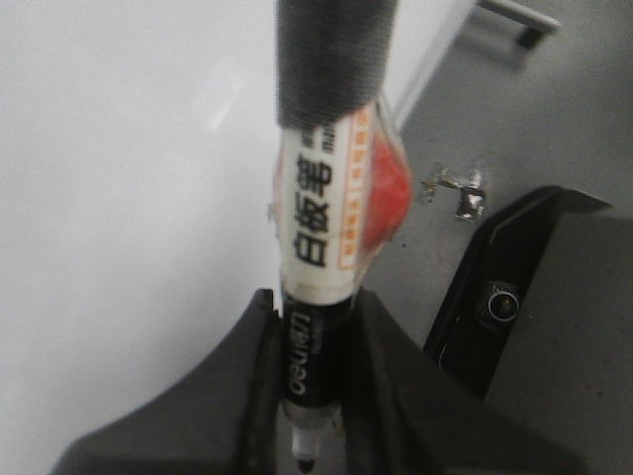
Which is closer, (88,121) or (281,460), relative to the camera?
(281,460)

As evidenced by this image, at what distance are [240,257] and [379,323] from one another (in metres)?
0.220

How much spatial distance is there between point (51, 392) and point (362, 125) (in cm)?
23.7

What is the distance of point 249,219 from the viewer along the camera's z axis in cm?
30.6

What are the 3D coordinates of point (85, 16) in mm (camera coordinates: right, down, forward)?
(-97, -83, 205)

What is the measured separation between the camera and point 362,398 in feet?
0.291

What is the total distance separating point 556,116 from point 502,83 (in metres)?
0.132

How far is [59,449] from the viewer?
254 millimetres

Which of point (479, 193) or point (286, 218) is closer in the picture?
point (286, 218)

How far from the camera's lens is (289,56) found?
0.078 m

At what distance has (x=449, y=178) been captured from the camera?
41.41 inches

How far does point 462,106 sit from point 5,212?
100.7 centimetres

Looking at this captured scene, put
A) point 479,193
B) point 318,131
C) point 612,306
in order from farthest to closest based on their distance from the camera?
point 479,193
point 612,306
point 318,131

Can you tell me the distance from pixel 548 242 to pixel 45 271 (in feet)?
2.642

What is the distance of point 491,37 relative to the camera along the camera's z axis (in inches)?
43.00

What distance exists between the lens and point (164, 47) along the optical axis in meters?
0.233

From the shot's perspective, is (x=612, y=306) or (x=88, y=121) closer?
(x=88, y=121)

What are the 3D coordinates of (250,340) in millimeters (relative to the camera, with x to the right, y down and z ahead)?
(-13, 24, 92)

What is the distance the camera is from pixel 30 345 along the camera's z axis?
0.753 feet

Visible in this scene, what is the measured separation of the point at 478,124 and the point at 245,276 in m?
0.879

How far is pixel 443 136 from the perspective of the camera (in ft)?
3.501

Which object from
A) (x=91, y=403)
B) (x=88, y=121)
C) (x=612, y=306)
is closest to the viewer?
(x=88, y=121)

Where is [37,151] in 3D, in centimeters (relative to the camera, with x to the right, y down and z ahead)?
(-11.9, -2.7, 20.8)
